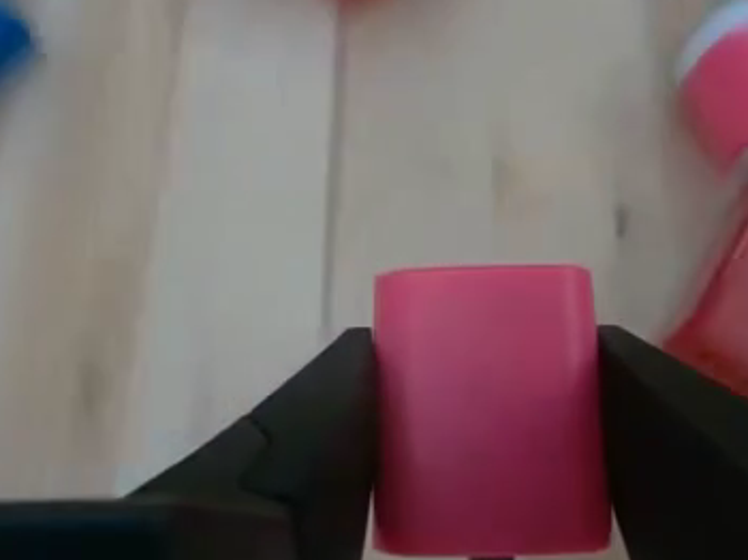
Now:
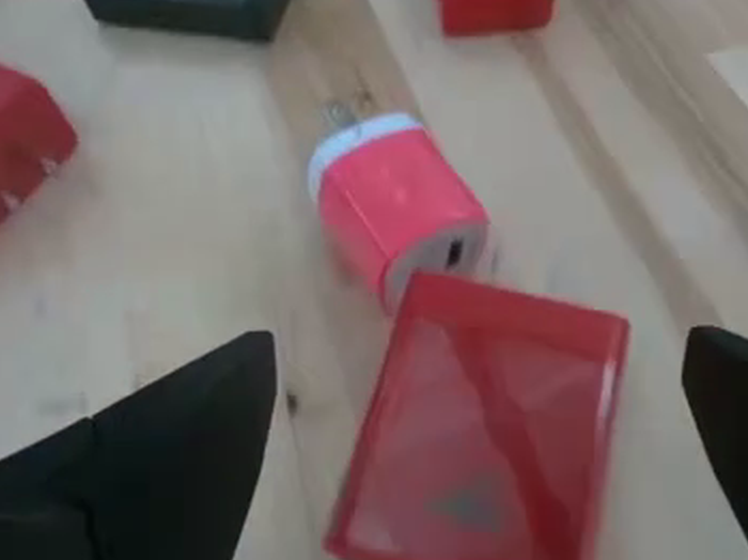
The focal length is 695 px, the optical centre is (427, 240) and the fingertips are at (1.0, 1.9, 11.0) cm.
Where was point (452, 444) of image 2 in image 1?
out of view
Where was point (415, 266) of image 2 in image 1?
out of view
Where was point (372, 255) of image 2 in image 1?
[747, 127]
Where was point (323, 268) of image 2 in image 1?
[662, 117]
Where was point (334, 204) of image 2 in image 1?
[719, 72]
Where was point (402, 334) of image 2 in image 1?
out of view
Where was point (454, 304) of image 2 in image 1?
out of view
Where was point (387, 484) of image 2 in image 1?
[741, 307]
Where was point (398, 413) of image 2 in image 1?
out of view
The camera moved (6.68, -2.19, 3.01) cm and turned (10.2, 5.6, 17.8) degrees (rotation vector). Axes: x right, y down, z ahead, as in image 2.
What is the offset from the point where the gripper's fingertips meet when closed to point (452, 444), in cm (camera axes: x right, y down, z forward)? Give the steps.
Same point in image 1: out of view, so can't triangulate
Estimated depth: about 12.7 cm
Right of the camera = (x - centre x) * depth / focal length = (452 - 427) * 12.7 / 695 = 0.5 cm
Down from the camera = (y - centre y) * depth / focal length = (444 - 240) * 12.7 / 695 = 3.7 cm
Offset = (right, down, depth) - fingertips = (0.5, 3.7, 12.7) - (1.0, 1.9, 11.0) = (-0.5, 1.8, 1.7) cm
Would the fingertips close on that exact spot? no
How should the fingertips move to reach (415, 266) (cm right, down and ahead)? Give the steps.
Same point in image 1: out of view, so can't triangulate
Estimated depth: about 15.3 cm
Right of the camera = (x - centre x) * depth / focal length = (415 - 427) * 15.3 / 695 = -0.3 cm
Down from the camera = (y - centre y) * depth / focal length = (266 - 240) * 15.3 / 695 = 0.6 cm
Offset = (right, down, depth) - fingertips = (-0.3, 0.6, 15.3) - (1.0, 1.9, 11.0) = (-1.3, -1.3, 4.3) cm
Would the fingertips close on that exact spot? no
